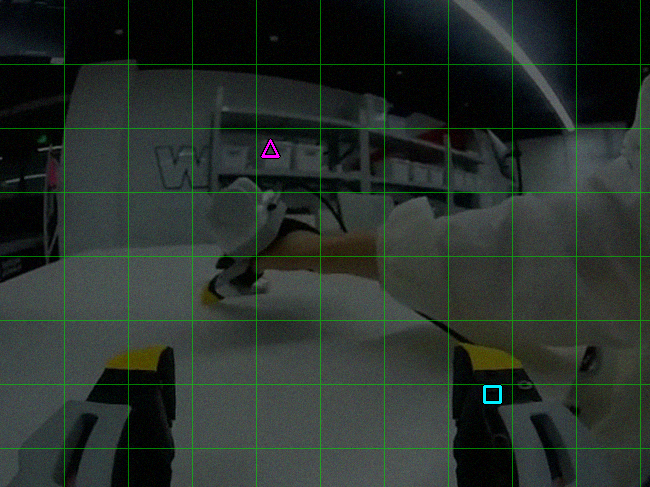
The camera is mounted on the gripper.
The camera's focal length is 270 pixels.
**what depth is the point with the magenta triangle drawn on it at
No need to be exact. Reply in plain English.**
The estimated depth of the point with the magenta triangle drawn on it from the camera is 226 centimeters.

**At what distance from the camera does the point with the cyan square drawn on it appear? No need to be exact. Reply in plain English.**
The range from the camera to the point with the cyan square drawn on it is 6 centimeters.

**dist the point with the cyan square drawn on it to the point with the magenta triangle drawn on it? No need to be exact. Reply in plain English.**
Measured in 3D, the distance from the point with the cyan square drawn on it to the point with the magenta triangle drawn on it is 243 centimeters.

